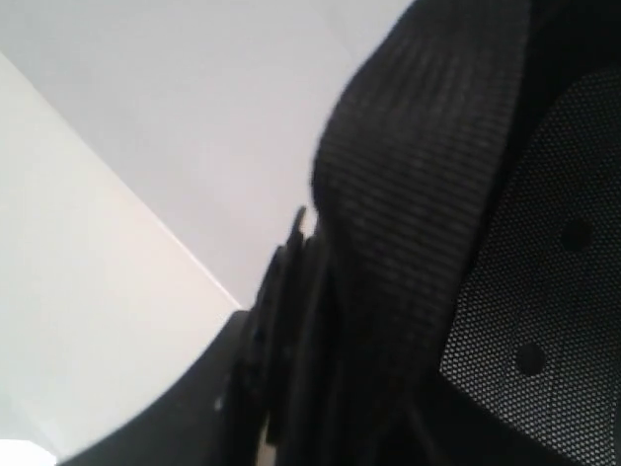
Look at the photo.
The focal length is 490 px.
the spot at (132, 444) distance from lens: 6.8 cm
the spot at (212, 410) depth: 7.7 cm
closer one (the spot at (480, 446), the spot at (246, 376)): The spot at (480, 446)
